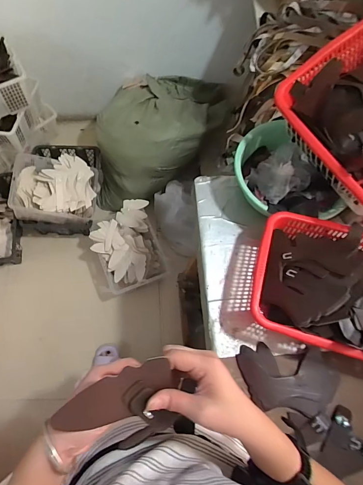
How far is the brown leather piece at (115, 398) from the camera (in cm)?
32.6
